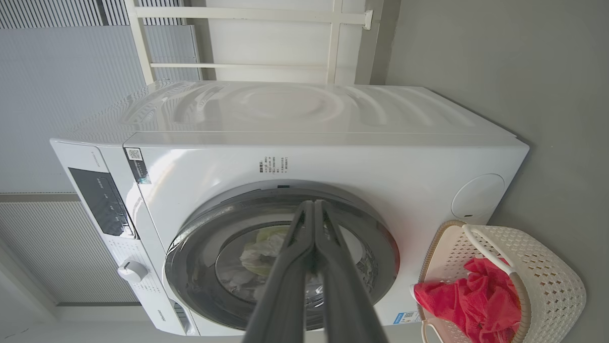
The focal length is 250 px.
Input: Is the distance from the camera to the red clothes at (468, 299) smaller than the distance from the camera to point (427, 29)? Return JSON.
Output: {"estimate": true}
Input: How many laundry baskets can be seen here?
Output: There is one laundry basket.
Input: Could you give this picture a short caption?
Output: A gripper reaches toward a front-loading washing machine with a laundry basket beside it.
Input: What distance is the cream basket at (548, 269) from the camera at? Measure in mm. Return JSON.
Output: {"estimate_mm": 342}
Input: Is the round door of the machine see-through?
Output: Yes, it is.
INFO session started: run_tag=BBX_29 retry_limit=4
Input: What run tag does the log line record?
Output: The run tag recorded is BBX_29.
Input: What depth would a depth sensor at the camera report for the white washing machine at (337, 153)? Measure in mm. Return JSON.
Output: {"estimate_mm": 377}
